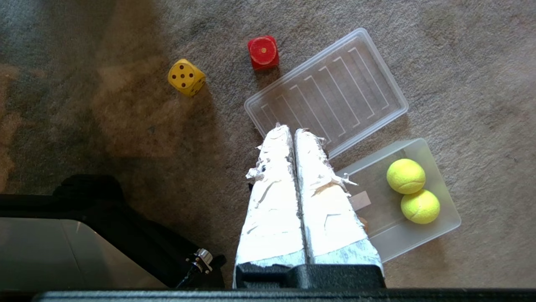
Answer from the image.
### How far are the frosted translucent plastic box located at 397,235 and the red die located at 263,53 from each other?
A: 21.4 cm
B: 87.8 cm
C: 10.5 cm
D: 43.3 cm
D

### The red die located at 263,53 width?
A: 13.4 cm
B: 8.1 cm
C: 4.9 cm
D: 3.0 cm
C

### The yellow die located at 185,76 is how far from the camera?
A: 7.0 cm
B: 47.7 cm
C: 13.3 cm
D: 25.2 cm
B

